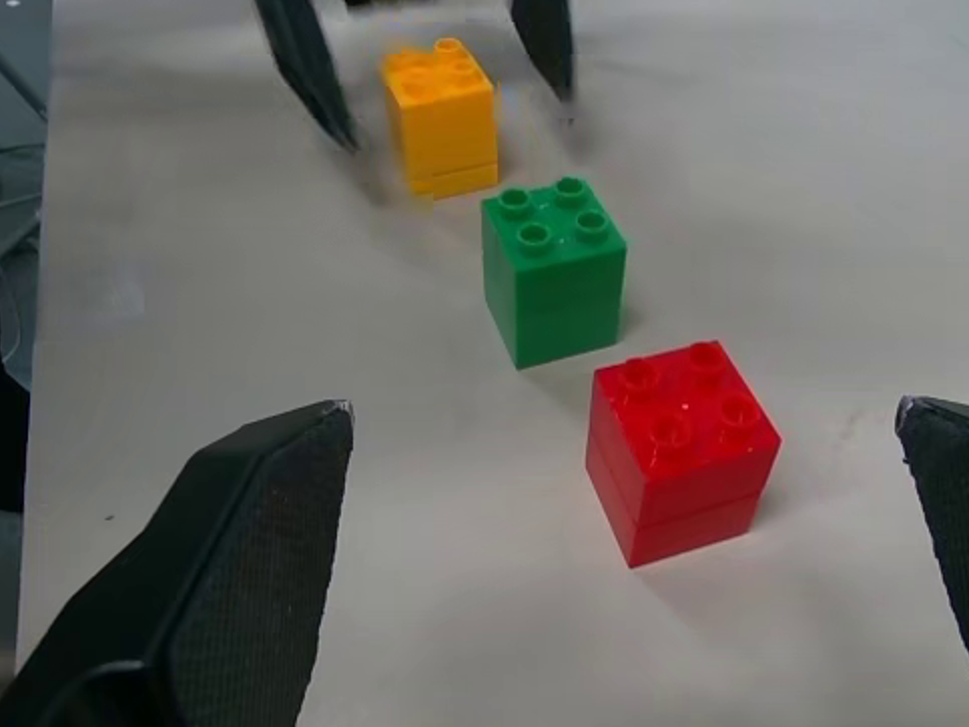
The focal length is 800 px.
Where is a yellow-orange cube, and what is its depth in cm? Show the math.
Location: (442, 115)
Edges: (433, 46), (454, 195)
Size in pixels = sqrt((454 - 433)^2 + (195 - 46)^2) = 150 px
Real size: about 4.7 cm
Depth = focal length * real size / size in pixels = 800 * 4.7 / 150 = 25.1 cm
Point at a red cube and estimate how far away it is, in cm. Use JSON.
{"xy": [683, 448], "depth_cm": 15.5}
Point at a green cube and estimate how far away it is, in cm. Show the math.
Location: (554, 274)
Edges: (541, 188), (571, 356)
Size in pixels = sqrt((571 - 541)^2 + (356 - 188)^2) = 171 px
Real size: about 4.5 cm
Depth = focal length * real size / size in pixels = 800 * 4.5 / 171 = 21.1 cm
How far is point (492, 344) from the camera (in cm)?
21.8
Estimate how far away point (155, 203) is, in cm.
25.2
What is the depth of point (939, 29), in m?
0.352
